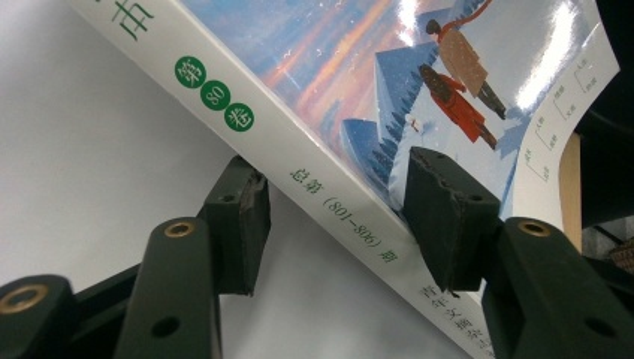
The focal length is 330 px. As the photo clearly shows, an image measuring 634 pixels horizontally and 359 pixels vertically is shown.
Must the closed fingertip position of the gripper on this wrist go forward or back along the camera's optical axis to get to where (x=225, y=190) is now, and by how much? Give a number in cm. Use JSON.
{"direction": "back", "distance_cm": 3.1}

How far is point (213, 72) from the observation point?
0.08 m

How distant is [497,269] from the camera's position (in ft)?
0.23

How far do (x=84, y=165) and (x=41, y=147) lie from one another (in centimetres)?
1.6

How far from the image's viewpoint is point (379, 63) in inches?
4.92

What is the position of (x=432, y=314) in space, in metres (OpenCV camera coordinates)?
(0.038, 0.044, 0.104)

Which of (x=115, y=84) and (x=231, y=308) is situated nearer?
(x=231, y=308)

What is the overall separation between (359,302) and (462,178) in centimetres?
6.7

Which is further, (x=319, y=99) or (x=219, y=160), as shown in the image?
(x=219, y=160)

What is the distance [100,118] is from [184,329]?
0.11 metres

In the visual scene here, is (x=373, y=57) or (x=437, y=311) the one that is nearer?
(x=437, y=311)

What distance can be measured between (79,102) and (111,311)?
0.10 m

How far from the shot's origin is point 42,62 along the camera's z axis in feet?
0.42

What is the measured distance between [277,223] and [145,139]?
0.203ft

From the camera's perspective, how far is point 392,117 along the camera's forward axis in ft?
0.40

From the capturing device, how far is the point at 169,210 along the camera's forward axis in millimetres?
119

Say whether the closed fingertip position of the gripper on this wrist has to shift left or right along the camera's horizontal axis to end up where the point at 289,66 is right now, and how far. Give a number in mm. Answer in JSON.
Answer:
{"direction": "left", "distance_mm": 18}

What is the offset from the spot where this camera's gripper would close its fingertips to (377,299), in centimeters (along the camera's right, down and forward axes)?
(1.4, 4.6, 1.6)

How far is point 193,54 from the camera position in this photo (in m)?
0.08

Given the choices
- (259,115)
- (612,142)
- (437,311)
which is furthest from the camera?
(612,142)

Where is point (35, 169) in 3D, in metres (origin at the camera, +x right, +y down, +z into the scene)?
(-0.098, -0.003, 0.112)

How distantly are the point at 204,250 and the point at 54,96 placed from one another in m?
0.11

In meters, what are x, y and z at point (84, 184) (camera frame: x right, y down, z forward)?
(-0.083, 0.002, 0.115)

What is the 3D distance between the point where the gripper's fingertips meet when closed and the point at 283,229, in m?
0.03

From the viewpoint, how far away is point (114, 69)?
0.14m

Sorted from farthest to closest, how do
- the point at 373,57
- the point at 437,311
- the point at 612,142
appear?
the point at 612,142 > the point at 373,57 > the point at 437,311

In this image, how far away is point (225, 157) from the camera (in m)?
0.14
